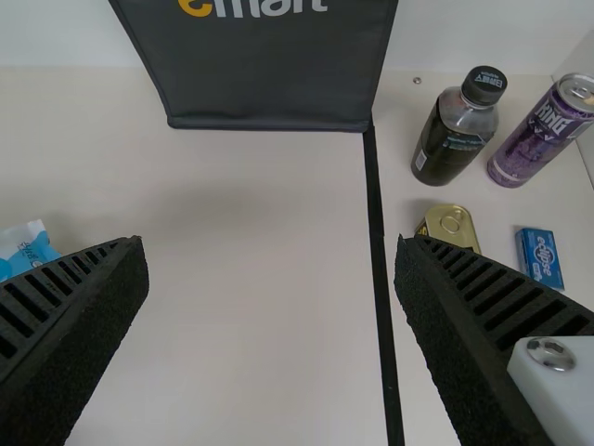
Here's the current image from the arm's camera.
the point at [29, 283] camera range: 3.2 inches
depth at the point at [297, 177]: 20.0 inches
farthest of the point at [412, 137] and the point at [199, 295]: the point at [412, 137]
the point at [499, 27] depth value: 20.7 inches
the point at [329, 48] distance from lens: 16.3 inches
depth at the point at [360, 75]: 17.7 inches
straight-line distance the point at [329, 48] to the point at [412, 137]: 7.8 inches
